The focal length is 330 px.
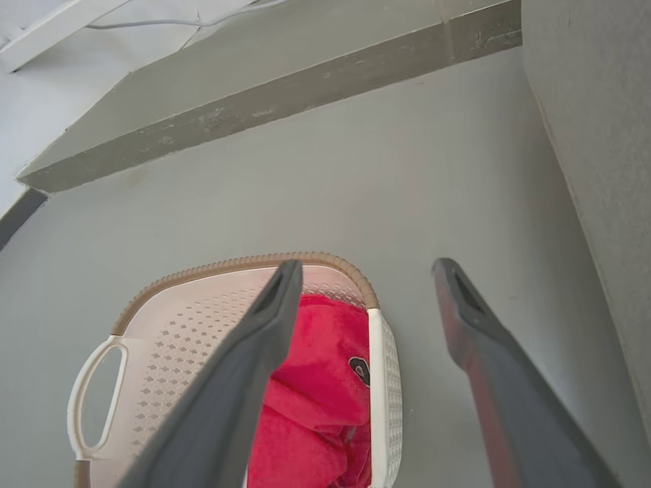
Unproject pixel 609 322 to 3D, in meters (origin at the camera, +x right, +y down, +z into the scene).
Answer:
(0.253, 0.070, 0.271)

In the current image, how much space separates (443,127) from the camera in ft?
1.452

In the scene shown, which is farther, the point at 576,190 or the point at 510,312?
the point at 510,312

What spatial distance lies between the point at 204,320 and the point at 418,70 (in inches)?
17.99

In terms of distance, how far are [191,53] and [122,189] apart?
1.059 ft

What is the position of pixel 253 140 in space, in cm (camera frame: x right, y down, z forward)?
(-12.7, -18.5, 61.0)

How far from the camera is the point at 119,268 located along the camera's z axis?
0.621 meters

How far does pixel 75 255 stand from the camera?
70.1 centimetres

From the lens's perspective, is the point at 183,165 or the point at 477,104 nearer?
the point at 477,104

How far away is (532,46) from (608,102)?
5.82 inches

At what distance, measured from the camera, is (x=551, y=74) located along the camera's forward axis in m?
0.229

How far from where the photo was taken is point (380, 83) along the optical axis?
0.523m

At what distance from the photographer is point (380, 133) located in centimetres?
48.7

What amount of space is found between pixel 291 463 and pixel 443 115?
1.460 ft

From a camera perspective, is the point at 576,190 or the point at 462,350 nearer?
the point at 462,350

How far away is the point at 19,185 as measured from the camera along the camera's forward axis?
82.7 centimetres

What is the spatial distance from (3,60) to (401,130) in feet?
2.622

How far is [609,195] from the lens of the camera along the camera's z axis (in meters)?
0.175

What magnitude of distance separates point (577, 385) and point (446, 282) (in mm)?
275

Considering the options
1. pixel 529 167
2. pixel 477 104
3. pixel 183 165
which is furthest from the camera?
pixel 183 165

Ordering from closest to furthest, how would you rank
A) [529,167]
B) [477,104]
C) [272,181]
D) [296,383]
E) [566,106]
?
[566,106] → [296,383] → [529,167] → [477,104] → [272,181]

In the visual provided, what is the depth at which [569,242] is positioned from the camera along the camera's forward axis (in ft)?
1.030

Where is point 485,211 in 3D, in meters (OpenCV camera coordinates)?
(0.184, -0.038, 0.369)
